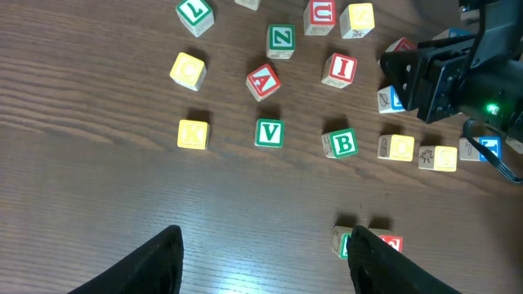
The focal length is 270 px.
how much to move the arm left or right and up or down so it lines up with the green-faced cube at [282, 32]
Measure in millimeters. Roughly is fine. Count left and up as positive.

(-22, 57)

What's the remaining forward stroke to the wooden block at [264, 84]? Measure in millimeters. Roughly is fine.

231

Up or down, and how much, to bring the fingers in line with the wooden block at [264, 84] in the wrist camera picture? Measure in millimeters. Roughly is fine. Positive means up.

3

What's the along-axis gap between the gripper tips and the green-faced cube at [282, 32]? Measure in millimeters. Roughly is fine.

261

